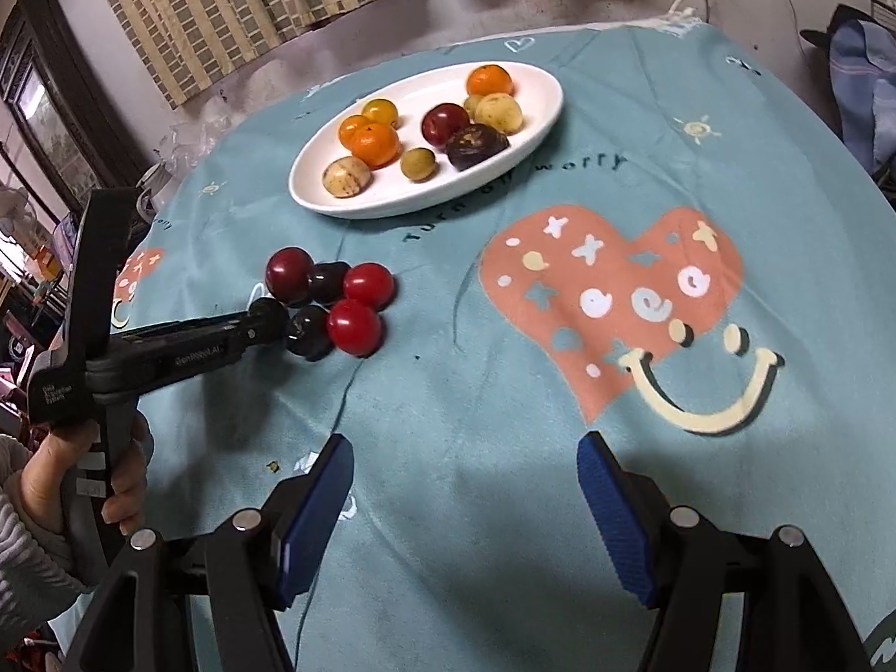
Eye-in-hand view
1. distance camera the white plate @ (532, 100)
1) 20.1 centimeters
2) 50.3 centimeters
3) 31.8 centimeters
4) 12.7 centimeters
3
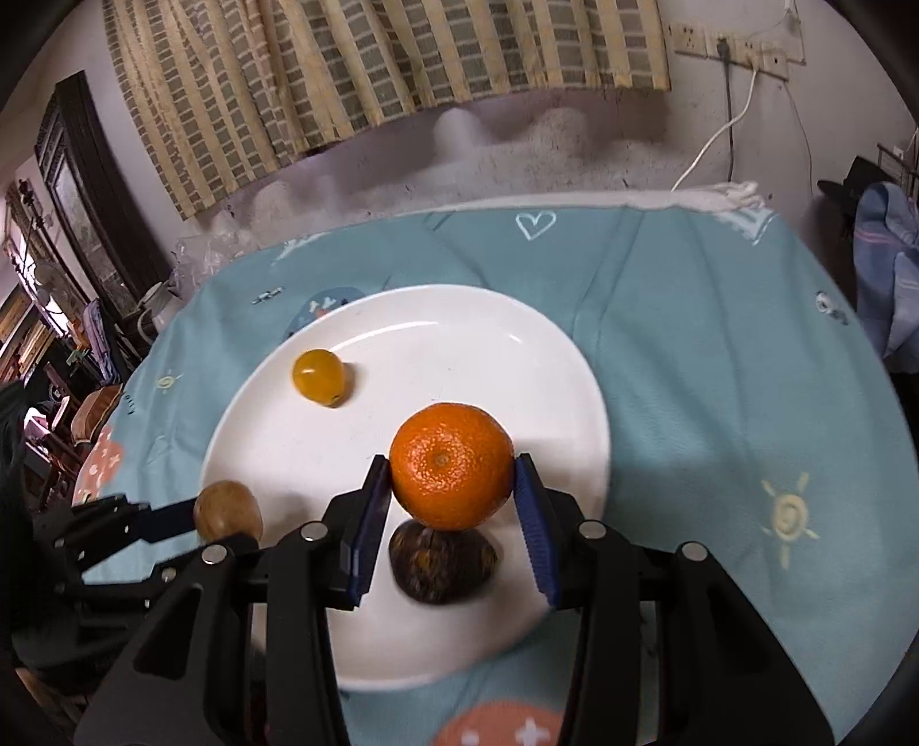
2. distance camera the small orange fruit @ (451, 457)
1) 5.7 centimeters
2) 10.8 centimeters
2
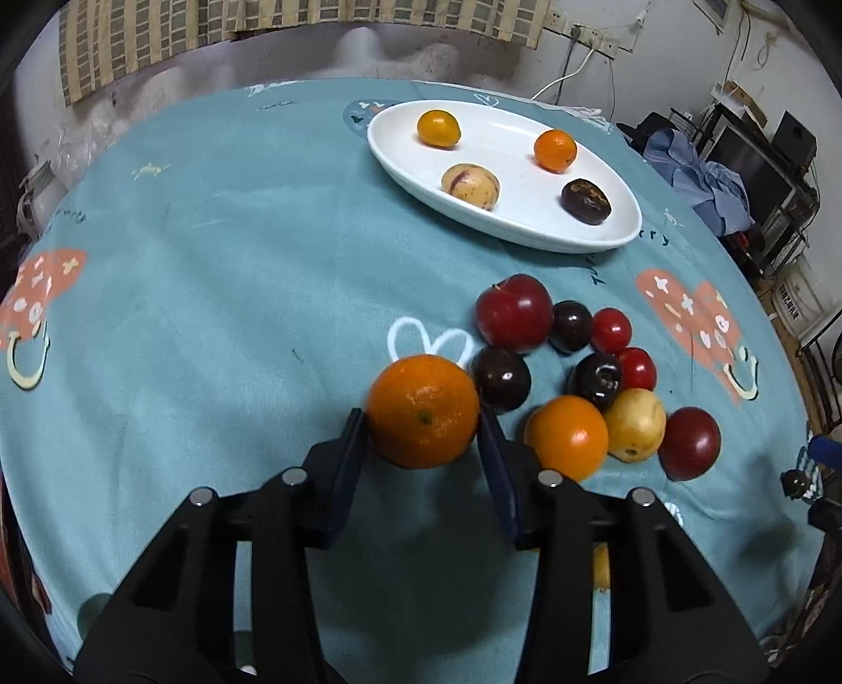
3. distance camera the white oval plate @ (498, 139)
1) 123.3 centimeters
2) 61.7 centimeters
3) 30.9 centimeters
3
